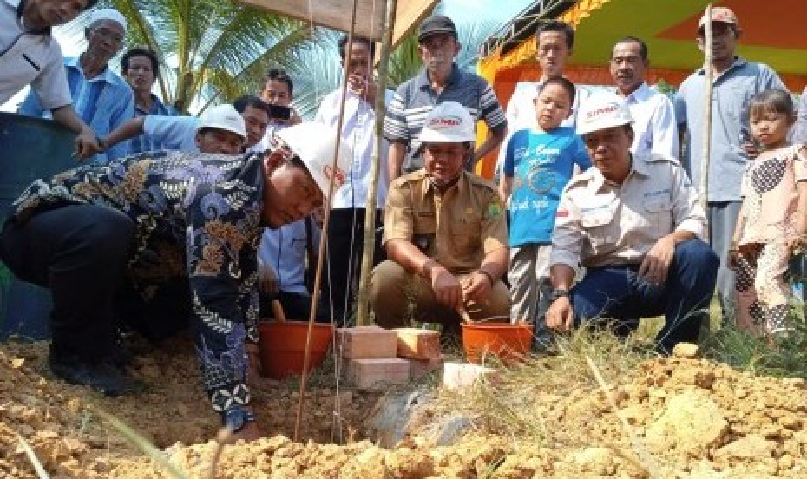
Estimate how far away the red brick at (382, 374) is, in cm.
350.2
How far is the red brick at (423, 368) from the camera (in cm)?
361.1
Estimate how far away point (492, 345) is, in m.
3.465
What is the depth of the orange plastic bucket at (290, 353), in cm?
355.3
